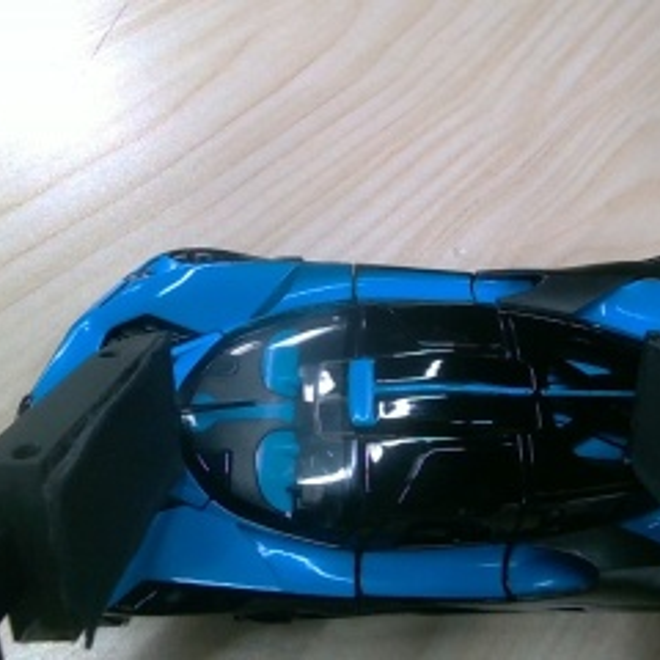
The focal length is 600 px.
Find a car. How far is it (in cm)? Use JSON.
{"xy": [405, 405], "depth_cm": 9.6}
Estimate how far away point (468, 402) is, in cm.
9.7
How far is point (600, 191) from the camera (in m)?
0.168
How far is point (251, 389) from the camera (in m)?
0.106
